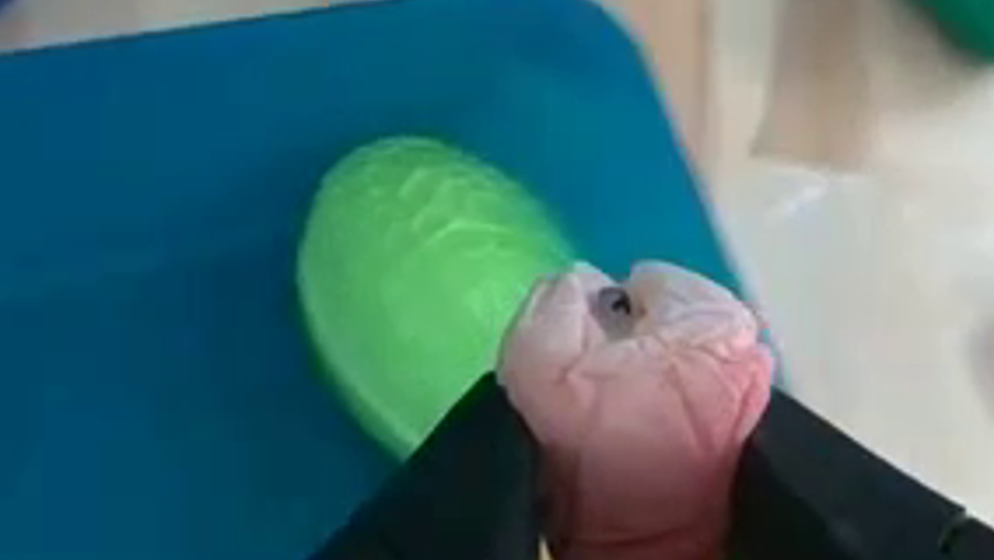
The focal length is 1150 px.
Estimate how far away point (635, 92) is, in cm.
19.3
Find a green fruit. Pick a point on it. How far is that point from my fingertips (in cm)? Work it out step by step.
Where the fingertips would meet: pixel (648, 424), depth ≈ 10.9 cm
Green fruit: pixel (432, 243), depth ≈ 18.9 cm
Ahead = object depth − fingertip depth = 18.9 − 10.9 = 8.0 cm
Right of the fingertips ≈ -2.8 cm
Down from the fingertips ≈ -1.6 cm
Total distance = √(ahead² + right² + down²) = √(8.0² + (-2.8)² + (-1.6)²) = 8.6 cm
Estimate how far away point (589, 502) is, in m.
0.093
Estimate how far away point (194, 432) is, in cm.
21.1
